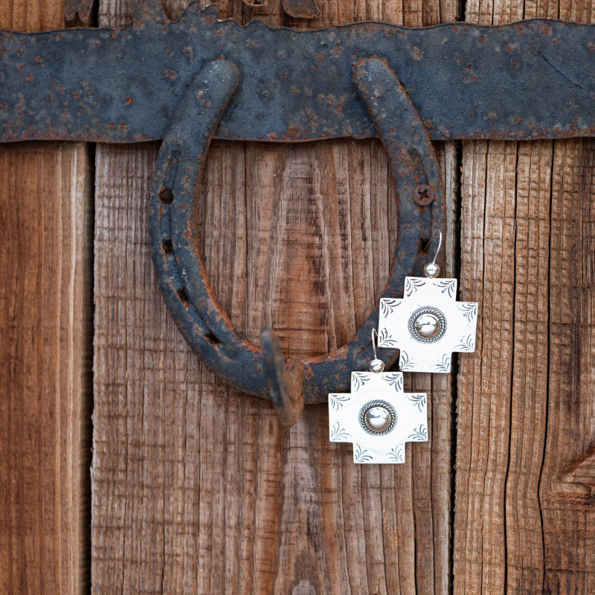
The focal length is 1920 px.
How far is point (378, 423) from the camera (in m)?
0.775
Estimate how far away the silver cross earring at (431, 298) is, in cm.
77.1
